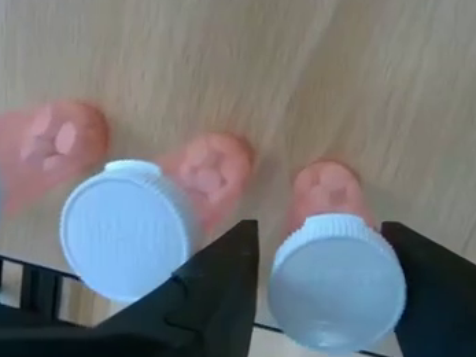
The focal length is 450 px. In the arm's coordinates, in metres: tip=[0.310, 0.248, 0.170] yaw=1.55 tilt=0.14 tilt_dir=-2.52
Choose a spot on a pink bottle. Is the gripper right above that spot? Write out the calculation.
Pink bottle: at (331, 265)
Where the gripper would land: (328, 243)
Gap right in the picture ~ 0.001 m
Gap up in the picture ~ 0.007 m (measured parallel to the ground, though from here the point appears below the landing spot)
Picture right, in the arm's axes = (cos(yaw), sin(yaw)) = (cos(1.55), sin(1.55)) = (0.021, 1.000)
Picture up, in the arm's axes = (-sin(yaw), cos(yaw)) = (-1.000, 0.021)
Move = gap right * picture right + gap up * picture up = 0.001 * (0.021, 1.000) + 0.007 * (-1.000, 0.021) = (-0.007, 0.001) m
Goal = tip + move = (0.310, 0.248) + (-0.007, 0.001) = (0.303, 0.249) m
Distance to move = sqrt((-0.007)**2 + 0.001**2) = 0.007 m
Lined up (within 0.02 m)? 0.007 < 0.02, so yes
